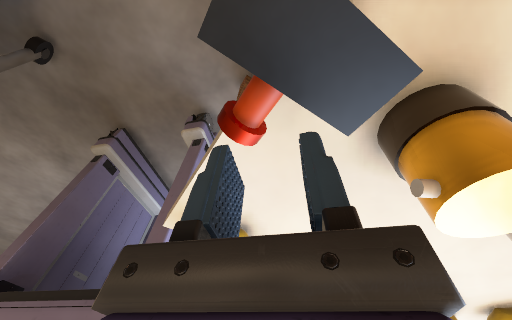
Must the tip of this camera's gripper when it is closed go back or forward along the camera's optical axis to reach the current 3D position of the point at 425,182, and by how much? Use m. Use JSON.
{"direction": "forward", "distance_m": 0.045}

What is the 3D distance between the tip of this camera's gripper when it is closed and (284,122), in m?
0.15

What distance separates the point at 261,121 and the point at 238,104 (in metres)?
0.02

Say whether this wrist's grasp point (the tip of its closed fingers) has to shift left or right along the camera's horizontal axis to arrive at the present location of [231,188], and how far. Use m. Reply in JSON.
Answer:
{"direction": "left", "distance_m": 0.021}

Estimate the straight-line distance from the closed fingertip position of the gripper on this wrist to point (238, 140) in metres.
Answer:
0.06

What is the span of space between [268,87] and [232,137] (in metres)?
0.05

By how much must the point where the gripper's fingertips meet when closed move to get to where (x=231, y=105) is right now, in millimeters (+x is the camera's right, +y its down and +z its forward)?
(-29, -50, 58)

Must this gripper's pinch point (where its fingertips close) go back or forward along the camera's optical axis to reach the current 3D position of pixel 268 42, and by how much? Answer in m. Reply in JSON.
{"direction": "back", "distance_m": 0.021}

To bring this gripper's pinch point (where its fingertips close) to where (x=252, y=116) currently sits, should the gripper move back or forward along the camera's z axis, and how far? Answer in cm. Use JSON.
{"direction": "forward", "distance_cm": 4.3}

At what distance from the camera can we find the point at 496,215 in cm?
17.7

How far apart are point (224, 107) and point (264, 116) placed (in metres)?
0.04

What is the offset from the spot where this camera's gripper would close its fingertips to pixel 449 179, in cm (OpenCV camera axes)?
(14.6, 1.4, 3.9)

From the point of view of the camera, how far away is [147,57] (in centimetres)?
91.4

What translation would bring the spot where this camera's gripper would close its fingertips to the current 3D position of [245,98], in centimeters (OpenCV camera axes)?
(-1.6, -5.1, 3.9)

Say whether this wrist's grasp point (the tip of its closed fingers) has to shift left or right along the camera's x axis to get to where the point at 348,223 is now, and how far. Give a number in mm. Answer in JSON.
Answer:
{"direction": "right", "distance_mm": 22}

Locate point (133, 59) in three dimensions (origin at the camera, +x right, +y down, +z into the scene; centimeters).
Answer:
(-52.8, -43.3, 92.2)

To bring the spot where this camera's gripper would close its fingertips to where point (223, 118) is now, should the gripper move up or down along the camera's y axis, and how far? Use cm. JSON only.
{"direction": "up", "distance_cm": 3.7}

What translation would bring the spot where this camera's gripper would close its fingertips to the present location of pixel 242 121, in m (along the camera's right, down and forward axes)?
(-0.019, -0.034, 0.047)

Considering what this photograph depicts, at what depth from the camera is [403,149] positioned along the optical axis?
0.729 ft

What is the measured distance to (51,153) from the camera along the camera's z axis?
131.2 cm
